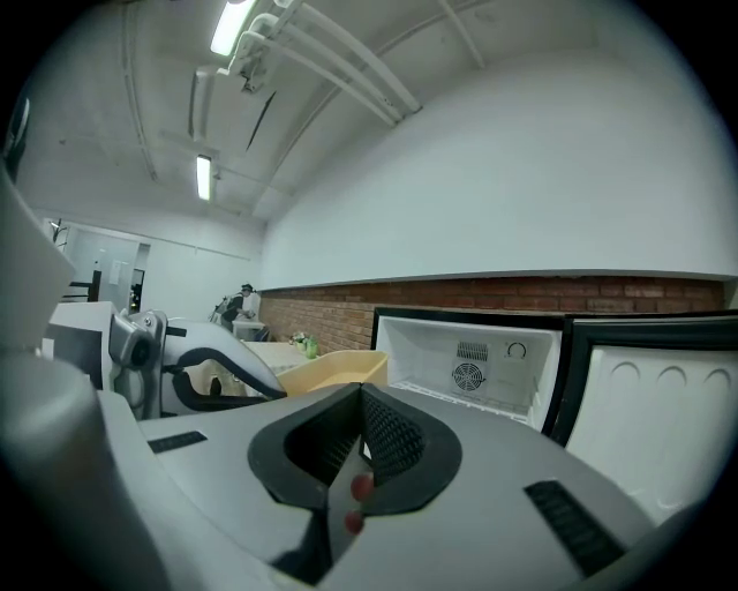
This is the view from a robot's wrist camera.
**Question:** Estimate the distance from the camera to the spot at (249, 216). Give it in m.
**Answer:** 3.50 meters

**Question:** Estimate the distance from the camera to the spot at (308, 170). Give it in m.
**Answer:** 2.18 meters

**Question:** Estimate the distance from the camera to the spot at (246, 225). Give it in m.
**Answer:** 3.46 meters

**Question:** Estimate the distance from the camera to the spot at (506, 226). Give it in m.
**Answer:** 0.58 meters

